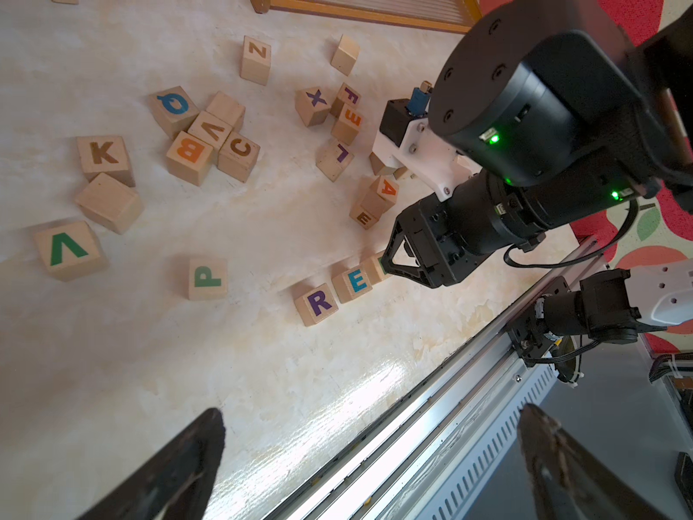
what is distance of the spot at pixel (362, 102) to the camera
approximately 42.5 cm
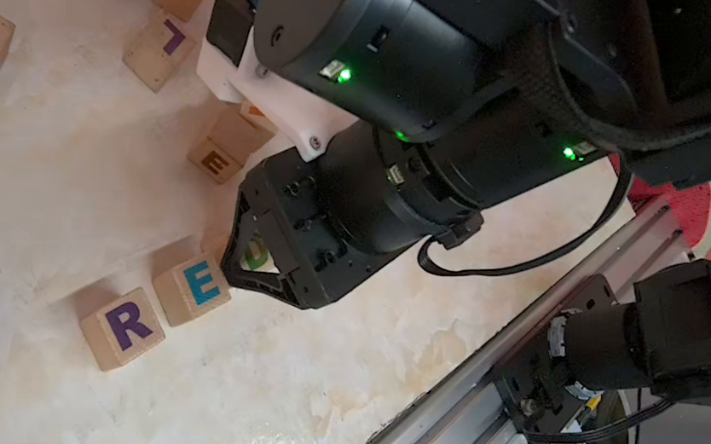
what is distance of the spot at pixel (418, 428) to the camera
approximately 42.8 cm
